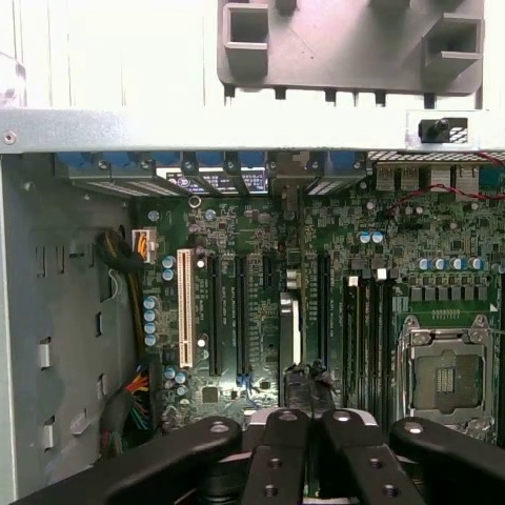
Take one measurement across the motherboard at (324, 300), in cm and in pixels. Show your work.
Physical size ≈ 27.2 cm
Edge pixels: (144, 298), (501, 302)
Size in the image = √((501 - 144)² + (302 - 298)²) = 357 px
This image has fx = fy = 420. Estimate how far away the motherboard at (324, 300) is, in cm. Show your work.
Depth = focal length × physical size / size in the image = 420 × 27.2 / 357 = 32.0 cm
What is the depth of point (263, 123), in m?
0.159
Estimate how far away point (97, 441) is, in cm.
24.2
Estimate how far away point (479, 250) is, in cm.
31.8
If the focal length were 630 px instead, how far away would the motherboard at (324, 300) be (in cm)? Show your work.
Depth = focal length × physical size / size in the image = 630 × 27.2 / 357 = 48.0 cm
